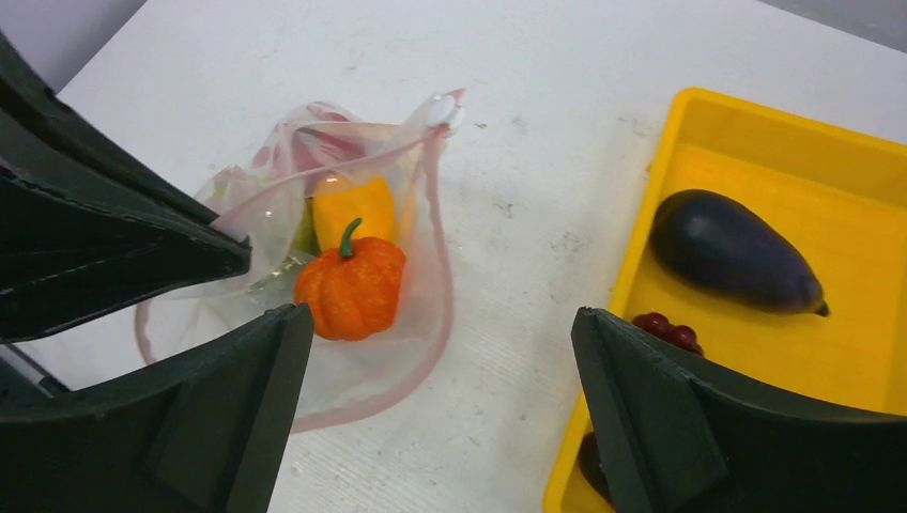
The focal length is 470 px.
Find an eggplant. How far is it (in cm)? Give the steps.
Location: (719, 250)
Opposite edges: (653, 223), (816, 277)
Size in pixels = √((816 − 653)² + (277 − 223)²) = 172 px
Real size ≈ 12.6 cm
Distance = focal length × real size ÷ size in pixels = 470 × 12.6 ÷ 172 = 34.4 cm
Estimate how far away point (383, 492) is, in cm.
37.4
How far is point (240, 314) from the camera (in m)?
0.418
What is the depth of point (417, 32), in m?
0.517
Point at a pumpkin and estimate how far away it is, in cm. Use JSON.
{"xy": [348, 282], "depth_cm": 30.3}
